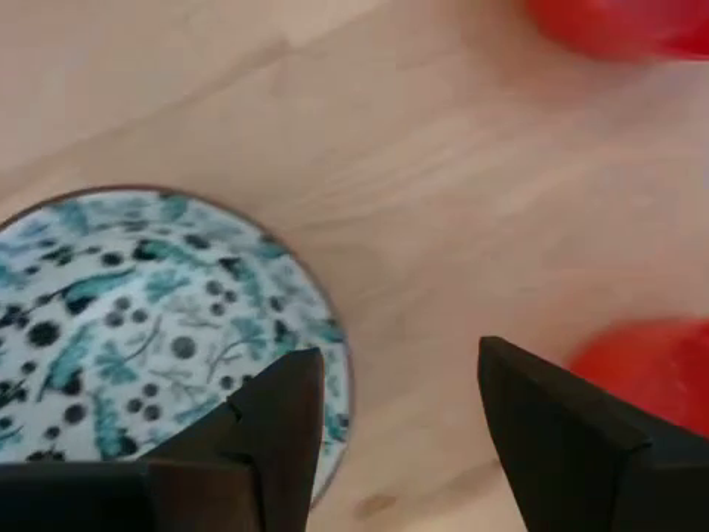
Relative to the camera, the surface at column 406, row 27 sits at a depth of 18.0 cm.
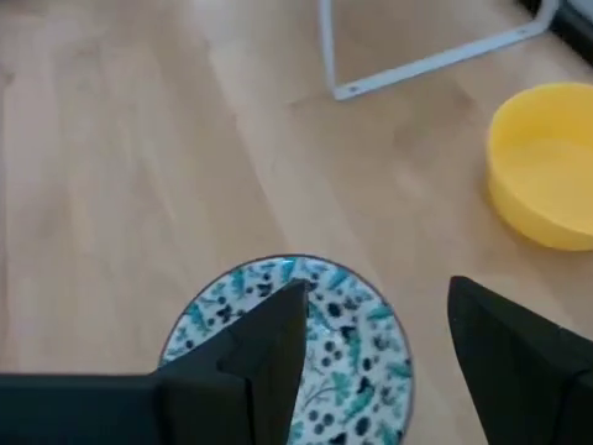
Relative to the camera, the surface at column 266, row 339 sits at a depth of 7.1 cm.
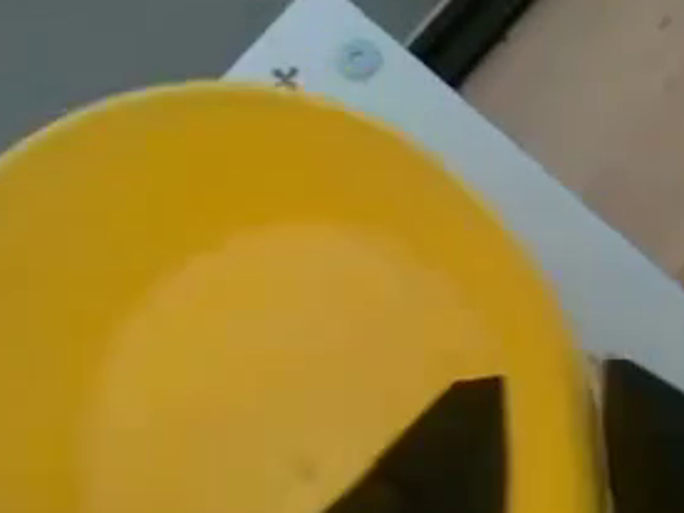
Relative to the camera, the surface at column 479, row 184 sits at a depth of 17.3 cm.
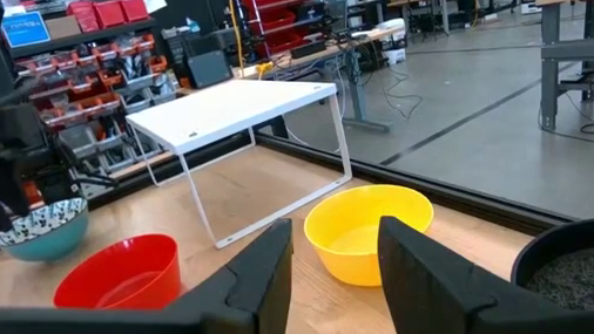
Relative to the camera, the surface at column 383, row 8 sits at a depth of 460.2 cm.
